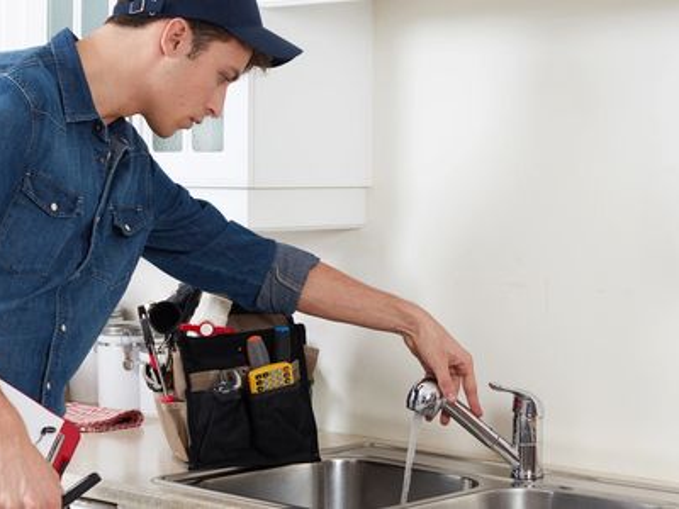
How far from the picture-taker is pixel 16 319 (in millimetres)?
2089

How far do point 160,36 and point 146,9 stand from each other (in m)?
0.04

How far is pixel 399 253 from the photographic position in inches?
118

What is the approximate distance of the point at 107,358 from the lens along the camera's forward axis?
3.31 m

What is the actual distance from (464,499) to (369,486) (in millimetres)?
324

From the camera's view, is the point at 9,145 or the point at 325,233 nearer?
the point at 9,145

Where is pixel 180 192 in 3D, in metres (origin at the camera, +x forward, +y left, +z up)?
(2.44, 0.24, 0.09)

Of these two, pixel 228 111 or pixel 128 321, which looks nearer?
pixel 228 111

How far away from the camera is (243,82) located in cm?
278

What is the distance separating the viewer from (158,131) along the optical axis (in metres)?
2.17

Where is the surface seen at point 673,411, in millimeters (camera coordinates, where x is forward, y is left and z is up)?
(2642, -549, -259)

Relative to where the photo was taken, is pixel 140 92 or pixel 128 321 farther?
pixel 128 321

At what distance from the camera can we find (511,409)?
282 centimetres

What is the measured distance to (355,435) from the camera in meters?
3.09

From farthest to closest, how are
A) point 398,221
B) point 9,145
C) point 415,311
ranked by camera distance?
point 398,221
point 415,311
point 9,145

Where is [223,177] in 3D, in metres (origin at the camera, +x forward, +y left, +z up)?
(2.83, 0.21, 0.14)

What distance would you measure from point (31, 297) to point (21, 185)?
16cm

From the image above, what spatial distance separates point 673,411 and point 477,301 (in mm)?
423

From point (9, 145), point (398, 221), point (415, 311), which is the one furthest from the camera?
point (398, 221)

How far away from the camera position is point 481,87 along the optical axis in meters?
2.85

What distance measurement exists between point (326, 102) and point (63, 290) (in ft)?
2.98

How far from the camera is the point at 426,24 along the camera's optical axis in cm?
293

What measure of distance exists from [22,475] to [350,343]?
1.41 meters
